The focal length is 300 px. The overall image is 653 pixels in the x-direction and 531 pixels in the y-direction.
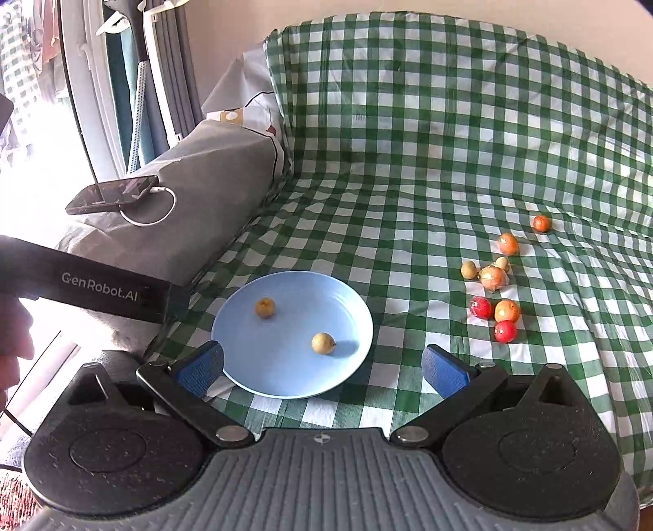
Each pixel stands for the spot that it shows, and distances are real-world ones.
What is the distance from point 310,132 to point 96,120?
2.722ft

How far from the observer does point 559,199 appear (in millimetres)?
562

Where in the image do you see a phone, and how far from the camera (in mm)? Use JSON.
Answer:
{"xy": [112, 194], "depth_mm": 356}

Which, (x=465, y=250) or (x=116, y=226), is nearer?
(x=116, y=226)

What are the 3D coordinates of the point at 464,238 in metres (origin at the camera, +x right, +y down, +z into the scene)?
(0.257, -0.063, 0.512)

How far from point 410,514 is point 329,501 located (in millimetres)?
13

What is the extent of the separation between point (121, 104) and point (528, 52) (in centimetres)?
114.8

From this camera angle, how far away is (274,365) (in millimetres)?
341

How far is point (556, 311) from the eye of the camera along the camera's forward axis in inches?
14.58

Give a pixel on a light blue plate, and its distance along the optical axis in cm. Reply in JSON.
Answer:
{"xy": [245, 327], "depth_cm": 38.3}

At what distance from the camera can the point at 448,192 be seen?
63.2 centimetres

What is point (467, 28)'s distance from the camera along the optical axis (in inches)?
18.31

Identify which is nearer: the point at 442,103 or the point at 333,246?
the point at 333,246

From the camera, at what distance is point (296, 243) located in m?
0.528

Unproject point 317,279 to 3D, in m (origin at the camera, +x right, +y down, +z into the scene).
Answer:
(-0.008, 0.008, 0.426)

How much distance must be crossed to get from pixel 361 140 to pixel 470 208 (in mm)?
294

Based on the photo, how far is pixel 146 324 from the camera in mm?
330

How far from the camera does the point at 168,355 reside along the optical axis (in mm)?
348

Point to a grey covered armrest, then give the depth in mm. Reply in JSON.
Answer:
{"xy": [196, 196], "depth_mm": 432}

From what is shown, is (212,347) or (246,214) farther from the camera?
(246,214)
